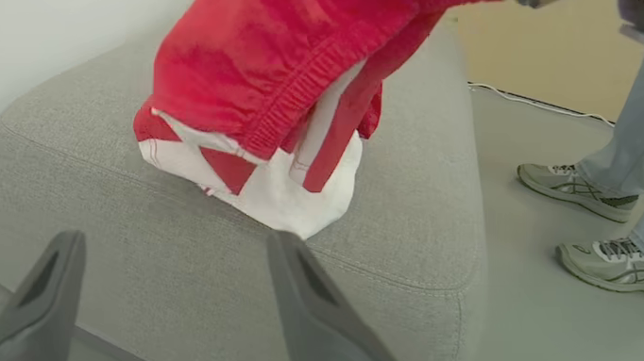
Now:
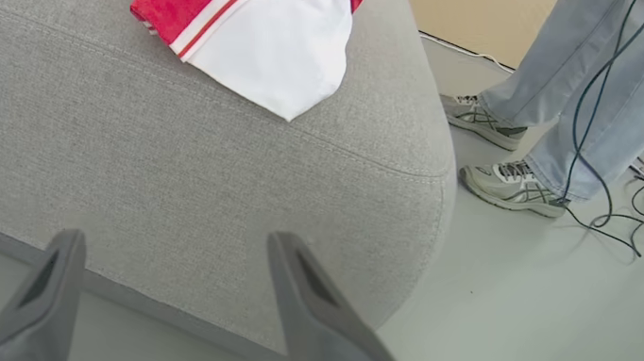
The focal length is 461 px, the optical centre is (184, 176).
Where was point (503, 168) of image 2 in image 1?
[605, 246]
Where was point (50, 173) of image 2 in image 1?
[110, 281]
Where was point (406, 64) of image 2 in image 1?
[430, 174]
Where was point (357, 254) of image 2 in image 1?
out of view
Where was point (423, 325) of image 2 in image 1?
out of view
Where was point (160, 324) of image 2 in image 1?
out of view
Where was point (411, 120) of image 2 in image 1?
[424, 235]
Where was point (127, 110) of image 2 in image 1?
[166, 233]
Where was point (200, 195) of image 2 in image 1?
[230, 304]
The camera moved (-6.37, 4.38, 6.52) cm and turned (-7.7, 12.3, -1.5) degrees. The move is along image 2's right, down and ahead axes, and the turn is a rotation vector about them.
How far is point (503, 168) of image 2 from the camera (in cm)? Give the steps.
In image 1: (605, 246)
Lens distortion: too large to triangulate
Estimated depth: about 94.4 cm
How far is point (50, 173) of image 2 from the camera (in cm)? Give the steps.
In image 1: (110, 281)
Lens distortion: small
With the camera's turn undone = (110, 281) rotated by (7.7, -12.3, 1.5) degrees = (4, 218)
Parallax in x = 4 - 50 = -46 px
Pixels from centre = 4 - 184 = -180 px
Depth = (focal length * move right - pixels from centre * move ahead) / parallax = (461 * (-6.37) - (-180) * 6.52) / (-46) = (-2936.57 - (-1173.6)) / (-46) = -1762.97 / (-46) = 38.3 cm
